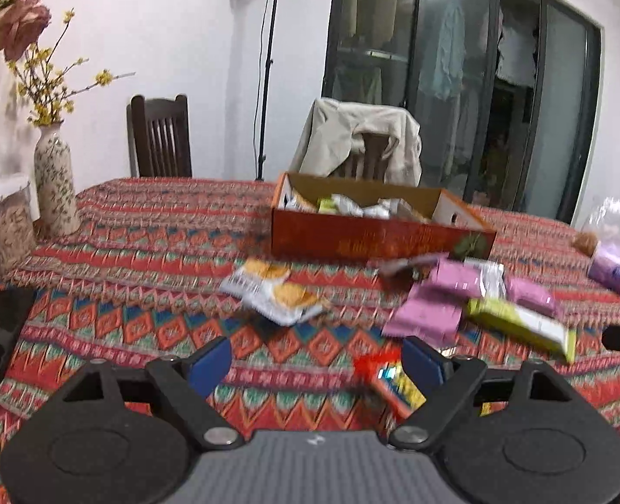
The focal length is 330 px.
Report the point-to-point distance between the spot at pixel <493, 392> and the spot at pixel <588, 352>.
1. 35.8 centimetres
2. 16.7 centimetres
1
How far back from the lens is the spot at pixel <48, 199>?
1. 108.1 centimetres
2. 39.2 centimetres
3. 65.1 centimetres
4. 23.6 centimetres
2
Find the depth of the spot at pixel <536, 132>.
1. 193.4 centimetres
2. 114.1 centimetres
1
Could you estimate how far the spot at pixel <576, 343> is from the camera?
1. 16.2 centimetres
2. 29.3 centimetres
2
